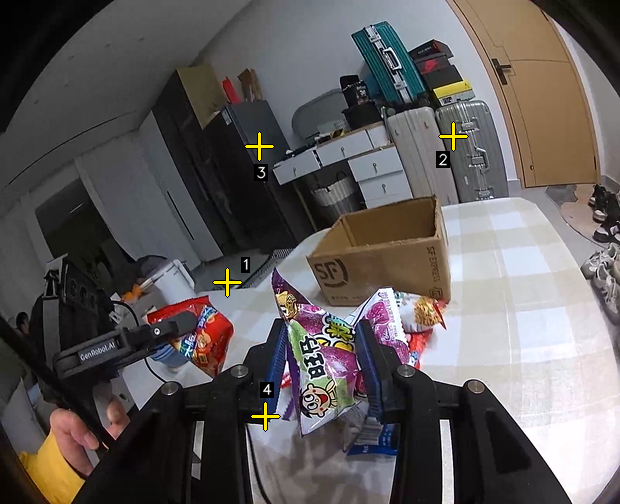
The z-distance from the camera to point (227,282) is 2.26 metres.
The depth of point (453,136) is 1.29 metres.
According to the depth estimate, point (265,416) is 0.06 metres from the camera.
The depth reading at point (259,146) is 2.07 metres.
